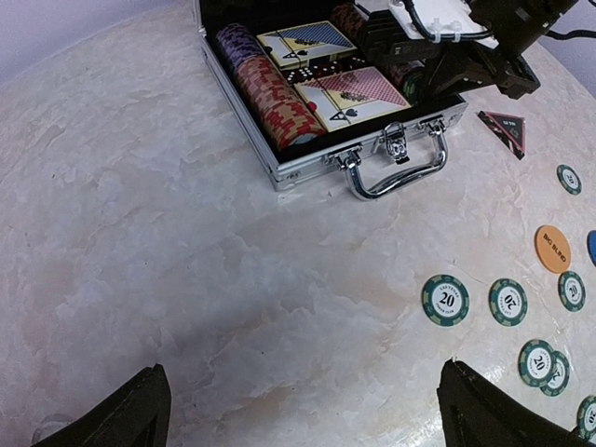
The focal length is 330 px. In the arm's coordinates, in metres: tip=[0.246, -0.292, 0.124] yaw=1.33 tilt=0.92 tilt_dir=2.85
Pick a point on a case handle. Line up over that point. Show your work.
Case handle: pixel (348, 160)
Where the gripper would land: (291, 382)
Offset right in the image ≈ 0.044 m
Offset up in the image ≈ 0.157 m
Image right, in the arm's axes = (cos(yaw), sin(yaw)) = (cos(1.33), sin(1.33)) = (0.238, 0.971)
Image up, in the arm's axes = (-sin(yaw), cos(yaw)) = (-0.971, 0.238)
Move = offset right × image right + offset up × image up = 0.044 × (0.238, 0.971) + 0.157 × (-0.971, 0.238) = (-0.142, 0.080) m
New position = tip + move = (0.246, -0.292) + (-0.142, 0.080) = (0.104, -0.212) m
Distance to move = √((-0.142)² + 0.080²) = 0.163 m
Already lined up (within 0.02 m)? 0.163 ≥ 0.02, so no
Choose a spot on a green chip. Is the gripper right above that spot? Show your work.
Green chip: pixel (445, 298)
Where the gripper would land: (291, 382)
Offset right in the image ≈ 0.115 m
Offset up in the image ≈ 0.053 m
Image right, in the arm's axes = (cos(yaw), sin(yaw)) = (cos(1.33), sin(1.33)) = (0.238, 0.971)
Image up, in the arm's axes = (-sin(yaw), cos(yaw)) = (-0.971, 0.238)
Move = offset right × image right + offset up × image up = 0.115 × (0.238, 0.971) + 0.053 × (-0.971, 0.238) = (-0.024, 0.124) m
New position = tip + move = (0.246, -0.292) + (-0.024, 0.124) = (0.222, -0.168) m
Distance to move = √((-0.024)² + 0.124²) = 0.126 m
Lined up (within 0.02 m)? 0.126 ≥ 0.02, so no
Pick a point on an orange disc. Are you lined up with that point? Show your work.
Orange disc: pixel (553, 249)
Where the gripper would land: (291, 382)
Offset right in the image ≈ 0.247 m
Offset up in the image ≈ 0.088 m
Image right, in the arm's axes = (cos(yaw), sin(yaw)) = (cos(1.33), sin(1.33)) = (0.238, 0.971)
Image up, in the arm's axes = (-sin(yaw), cos(yaw)) = (-0.971, 0.238)
Move = offset right × image right + offset up × image up = 0.247 × (0.238, 0.971) + 0.088 × (-0.971, 0.238) = (-0.027, 0.261) m
New position = tip + move = (0.246, -0.292) + (-0.027, 0.261) = (0.219, -0.031) m
Distance to move = √((-0.027)² + 0.261²) = 0.262 m
Lined up (within 0.02 m)? 0.262 ≥ 0.02, so no
